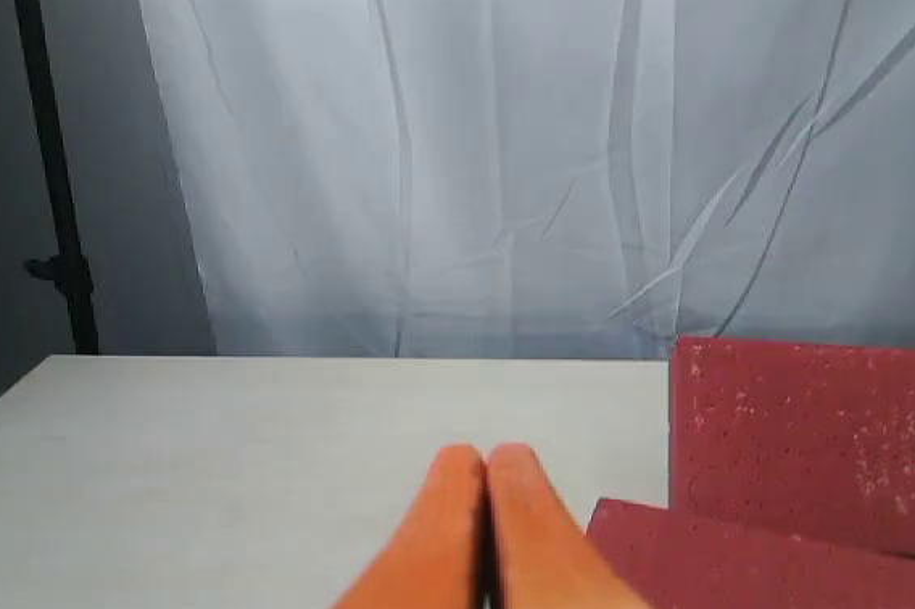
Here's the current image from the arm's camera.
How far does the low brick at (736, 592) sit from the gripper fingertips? About 305 mm from the low brick at (736, 592).
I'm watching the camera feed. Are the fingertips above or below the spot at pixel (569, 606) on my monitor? In the image, the fingertips are above the spot at pixel (569, 606).
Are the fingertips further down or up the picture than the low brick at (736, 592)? In the picture, the fingertips appear further up.
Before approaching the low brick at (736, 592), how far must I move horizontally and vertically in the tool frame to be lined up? Move the gripper 121 mm to the right and 191 mm down.
